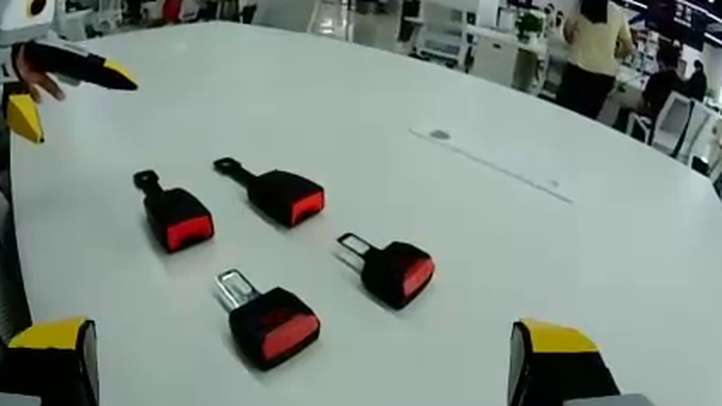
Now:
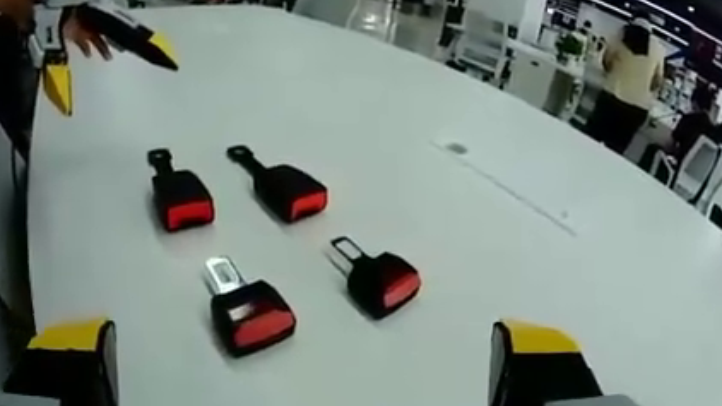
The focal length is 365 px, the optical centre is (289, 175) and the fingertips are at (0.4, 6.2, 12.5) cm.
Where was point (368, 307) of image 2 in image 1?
[387, 298]
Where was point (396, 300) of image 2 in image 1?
[413, 288]
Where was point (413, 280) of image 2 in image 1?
[426, 265]
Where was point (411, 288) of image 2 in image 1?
[426, 274]
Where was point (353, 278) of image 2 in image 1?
[366, 272]
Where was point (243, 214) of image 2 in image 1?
[243, 225]
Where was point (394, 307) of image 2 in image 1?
[412, 295]
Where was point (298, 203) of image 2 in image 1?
[296, 206]
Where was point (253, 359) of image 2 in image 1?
[282, 368]
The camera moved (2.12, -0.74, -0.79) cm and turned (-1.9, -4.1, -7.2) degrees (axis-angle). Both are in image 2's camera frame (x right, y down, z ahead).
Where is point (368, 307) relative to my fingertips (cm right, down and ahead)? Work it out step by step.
Same point in image 1: (387, 298)
Lens distortion: small
Corrected for the turn = (387, 298) rotated by (1.9, 4.1, 7.2) degrees = (398, 300)
Shift in x = 398 - 368 = 30 px
Pixels from centre = 398 - 289 = 109 px
Depth = (focal length × move right - pixels from centre × move ahead) / shift = (365 × 2.12 - 109 × (-0.79)) / 30 = (773.8 - (-86.11)) / 30 = 859.91 / 30 = 28.7 cm
Right of the camera ≈ 6.7 cm
Down from the camera ≈ 11.1 cm
From the fingertips = (right, down, depth) - fingertips = (6.7, 11.1, 28.7) - (0.4, 6.2, 12.5) = (6.3, 4.9, 16.2) cm
If I closed now, would that point be between the fingertips? no
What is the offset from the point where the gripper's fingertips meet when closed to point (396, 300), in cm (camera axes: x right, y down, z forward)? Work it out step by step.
Same point in image 1: (413, 288)
Lens distortion: small
Corrected for the turn = (413, 288) rotated by (1.9, 4.1, 7.2) degrees = (427, 294)
Shift in x = 427 - 396 = 31 px
Pixels from centre = 427 - 289 = 138 px
Depth = (focal length × move right - pixels from centre × move ahead) / shift = (365 × 2.12 - 138 × (-0.79)) / 31 = (773.8 - (-109.02)) / 31 = 882.82 / 31 = 28.5 cm
Right of the camera ≈ 9.0 cm
Down from the camera ≈ 10.5 cm
From the fingertips = (right, down, depth) - fingertips = (9.0, 10.5, 28.5) - (0.4, 6.2, 12.5) = (8.6, 4.3, 16.0) cm
If I closed now, would that point be between the fingertips? no
